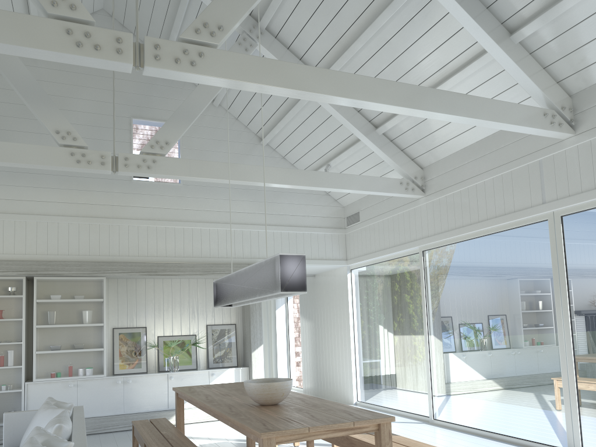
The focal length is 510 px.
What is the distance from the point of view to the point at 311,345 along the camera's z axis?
10.2 m

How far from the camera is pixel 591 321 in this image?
15.5ft

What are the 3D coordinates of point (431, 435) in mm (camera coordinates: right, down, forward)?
(1608, 2544, 5946)

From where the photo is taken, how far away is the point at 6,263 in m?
6.89

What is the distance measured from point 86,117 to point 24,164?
2801 mm

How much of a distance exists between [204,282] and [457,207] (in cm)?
415

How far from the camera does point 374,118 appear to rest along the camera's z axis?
691 cm

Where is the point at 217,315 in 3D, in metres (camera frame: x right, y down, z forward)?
(-1.33, 1.50, 8.29)

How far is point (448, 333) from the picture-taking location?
21.4ft

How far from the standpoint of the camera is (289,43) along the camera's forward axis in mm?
6652

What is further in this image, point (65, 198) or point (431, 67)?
point (65, 198)

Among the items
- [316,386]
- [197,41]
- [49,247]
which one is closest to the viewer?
[197,41]

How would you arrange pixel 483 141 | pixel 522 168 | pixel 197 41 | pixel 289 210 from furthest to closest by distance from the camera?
pixel 289 210
pixel 483 141
pixel 522 168
pixel 197 41

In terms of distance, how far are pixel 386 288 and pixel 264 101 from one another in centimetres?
340

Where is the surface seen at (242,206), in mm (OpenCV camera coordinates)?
(-915, -279, 8485)

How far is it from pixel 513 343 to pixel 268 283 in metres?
3.26

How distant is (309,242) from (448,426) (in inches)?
149

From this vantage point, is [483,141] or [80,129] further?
[80,129]

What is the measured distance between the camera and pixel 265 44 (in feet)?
21.6

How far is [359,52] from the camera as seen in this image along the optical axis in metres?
6.15

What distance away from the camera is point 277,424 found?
304cm

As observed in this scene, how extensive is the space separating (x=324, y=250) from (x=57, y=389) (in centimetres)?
466

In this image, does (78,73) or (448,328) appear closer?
(448,328)
